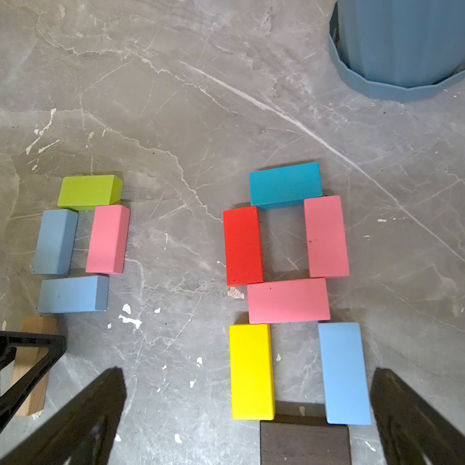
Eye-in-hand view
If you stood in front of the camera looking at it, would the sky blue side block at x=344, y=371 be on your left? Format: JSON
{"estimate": "yes"}
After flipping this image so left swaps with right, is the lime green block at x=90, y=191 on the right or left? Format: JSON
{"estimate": "right"}
